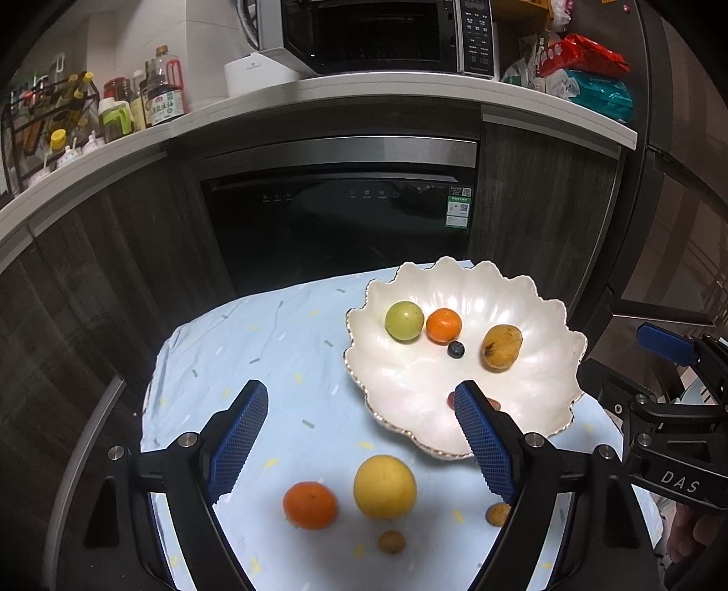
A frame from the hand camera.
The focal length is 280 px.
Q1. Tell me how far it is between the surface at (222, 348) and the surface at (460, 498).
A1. roughly 35.3 cm

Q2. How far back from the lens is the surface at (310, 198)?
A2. roughly 52.4 cm

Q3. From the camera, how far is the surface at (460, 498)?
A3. roughly 20.9 cm

